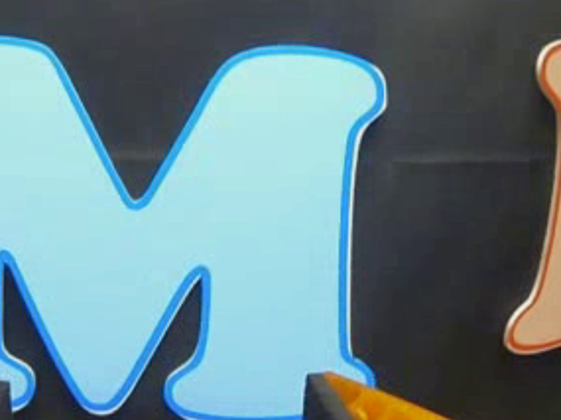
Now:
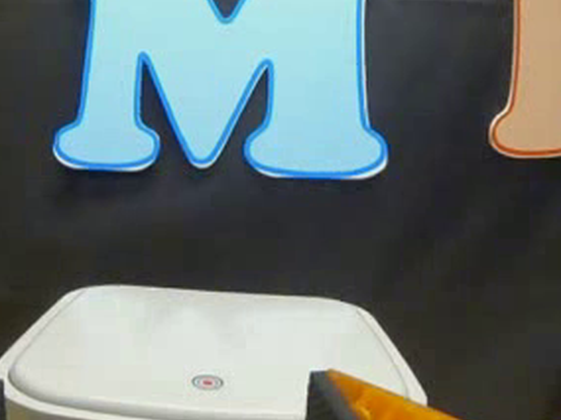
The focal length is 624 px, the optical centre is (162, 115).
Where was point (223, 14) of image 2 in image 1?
[132, 192]
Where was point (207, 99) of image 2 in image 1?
[106, 323]
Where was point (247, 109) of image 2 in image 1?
[168, 336]
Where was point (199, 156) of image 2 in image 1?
[97, 400]
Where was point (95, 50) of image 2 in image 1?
out of view
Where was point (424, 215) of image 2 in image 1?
out of view
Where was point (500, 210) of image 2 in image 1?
[504, 418]
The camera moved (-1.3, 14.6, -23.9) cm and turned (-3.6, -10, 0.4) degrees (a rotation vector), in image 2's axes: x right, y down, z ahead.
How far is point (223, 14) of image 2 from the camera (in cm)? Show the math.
In image 1: (132, 192)
Lens distortion: too large to triangulate
Depth by eye ≈ 62.8 cm
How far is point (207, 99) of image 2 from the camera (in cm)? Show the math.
In image 1: (106, 323)
Lens distortion: too large to triangulate
Depth by eye ≈ 62.4 cm
